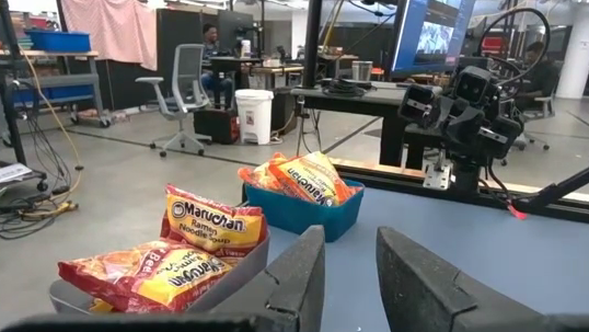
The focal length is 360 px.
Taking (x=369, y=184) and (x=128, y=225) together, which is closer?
(x=369, y=184)

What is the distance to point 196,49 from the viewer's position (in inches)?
145.88

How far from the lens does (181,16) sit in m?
4.463

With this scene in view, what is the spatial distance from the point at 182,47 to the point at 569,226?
3.568m

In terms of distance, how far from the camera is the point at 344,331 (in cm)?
37.9

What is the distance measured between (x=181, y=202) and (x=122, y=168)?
10.885ft

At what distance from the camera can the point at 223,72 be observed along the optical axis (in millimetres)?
4350

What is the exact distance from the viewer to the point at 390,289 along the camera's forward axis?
0.089 meters

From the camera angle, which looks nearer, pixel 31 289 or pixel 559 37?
pixel 31 289

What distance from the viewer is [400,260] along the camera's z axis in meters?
0.080

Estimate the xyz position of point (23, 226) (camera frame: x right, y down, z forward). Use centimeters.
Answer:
(-172.7, 38.8, 236.1)

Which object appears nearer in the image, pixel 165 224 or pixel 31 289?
pixel 165 224

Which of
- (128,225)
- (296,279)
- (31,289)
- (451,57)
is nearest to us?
(296,279)

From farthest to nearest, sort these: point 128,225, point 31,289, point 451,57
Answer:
1. point 128,225
2. point 31,289
3. point 451,57

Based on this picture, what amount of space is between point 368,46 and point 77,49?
3271mm

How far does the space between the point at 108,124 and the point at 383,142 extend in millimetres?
4635

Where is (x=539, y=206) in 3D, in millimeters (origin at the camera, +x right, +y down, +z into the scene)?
(475, 78, 648)

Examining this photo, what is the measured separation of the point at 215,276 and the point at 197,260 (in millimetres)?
26

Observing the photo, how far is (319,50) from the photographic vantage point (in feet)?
4.338

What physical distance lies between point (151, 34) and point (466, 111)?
16.377 ft

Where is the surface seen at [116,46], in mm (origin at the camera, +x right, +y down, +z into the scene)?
(-2268, -1525, 4739)

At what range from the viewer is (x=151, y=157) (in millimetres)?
3700

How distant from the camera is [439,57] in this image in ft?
4.085
